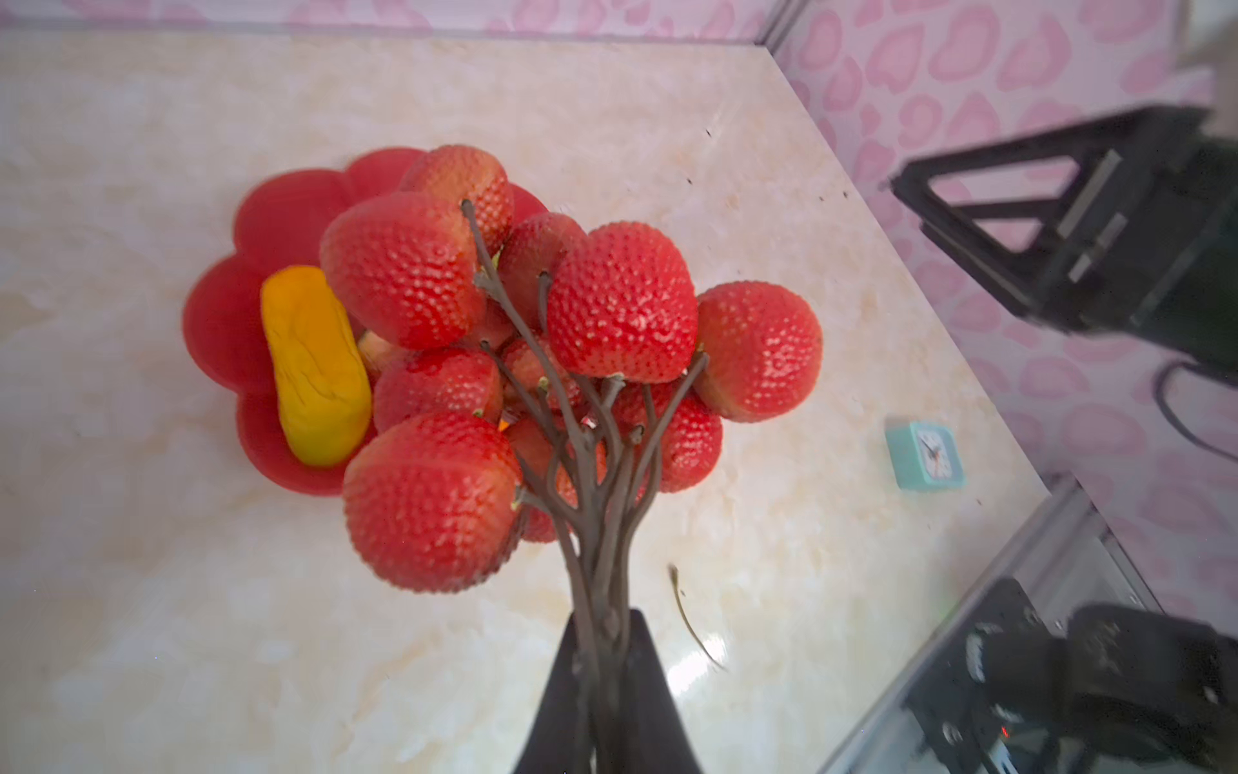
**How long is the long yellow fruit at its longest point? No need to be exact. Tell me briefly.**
Best guess, 12 cm.

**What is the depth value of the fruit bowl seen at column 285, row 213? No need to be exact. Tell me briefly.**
29 cm from the camera.

